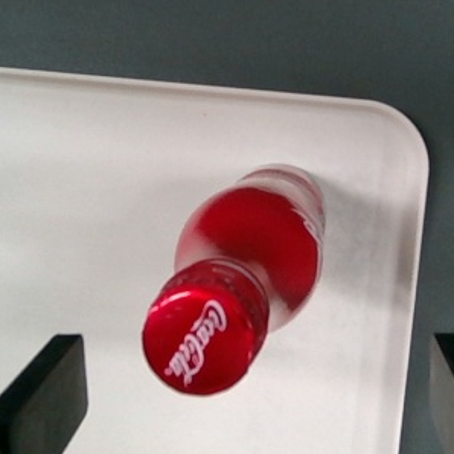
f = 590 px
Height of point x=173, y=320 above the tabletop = 183 millimetres
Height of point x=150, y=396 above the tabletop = 0 millimetres
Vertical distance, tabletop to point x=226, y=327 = 183 millimetres
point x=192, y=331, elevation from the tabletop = 184 millimetres
